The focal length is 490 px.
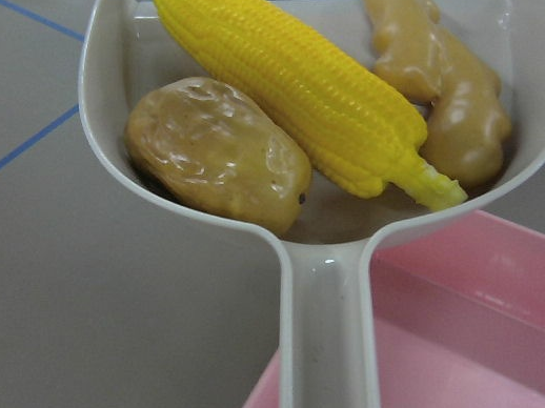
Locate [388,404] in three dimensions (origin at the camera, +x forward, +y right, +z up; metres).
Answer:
(0.359, 0.087, -0.149)

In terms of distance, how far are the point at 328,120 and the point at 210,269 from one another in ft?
0.868

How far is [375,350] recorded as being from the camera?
0.449ft

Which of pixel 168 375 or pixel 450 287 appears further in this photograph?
pixel 450 287

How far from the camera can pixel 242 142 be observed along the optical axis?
193 millimetres

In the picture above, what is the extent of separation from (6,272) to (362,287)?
1.289 ft

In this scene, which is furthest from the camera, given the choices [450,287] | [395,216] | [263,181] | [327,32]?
[450,287]

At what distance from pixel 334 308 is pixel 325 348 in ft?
0.040

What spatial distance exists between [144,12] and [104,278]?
260mm

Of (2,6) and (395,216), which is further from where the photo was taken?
(2,6)

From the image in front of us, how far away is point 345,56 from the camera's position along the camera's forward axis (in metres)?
0.208

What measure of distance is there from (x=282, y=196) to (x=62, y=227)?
340 millimetres

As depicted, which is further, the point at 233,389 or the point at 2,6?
the point at 2,6

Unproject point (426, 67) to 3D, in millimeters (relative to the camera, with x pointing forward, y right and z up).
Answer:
(215, 68, 60)

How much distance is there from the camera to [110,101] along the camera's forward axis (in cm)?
22.1

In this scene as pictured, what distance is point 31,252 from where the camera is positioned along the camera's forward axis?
449 millimetres

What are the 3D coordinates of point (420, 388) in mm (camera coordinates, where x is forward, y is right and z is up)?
(365, 112, -140)

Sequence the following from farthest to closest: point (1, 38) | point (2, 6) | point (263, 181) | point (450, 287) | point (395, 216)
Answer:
point (2, 6) > point (1, 38) > point (450, 287) > point (395, 216) > point (263, 181)

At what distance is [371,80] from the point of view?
0.203 meters

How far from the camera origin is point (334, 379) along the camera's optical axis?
0.464ft

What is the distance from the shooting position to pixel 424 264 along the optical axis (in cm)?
41.4

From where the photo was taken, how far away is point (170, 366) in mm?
386

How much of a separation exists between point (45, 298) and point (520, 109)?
0.386 m
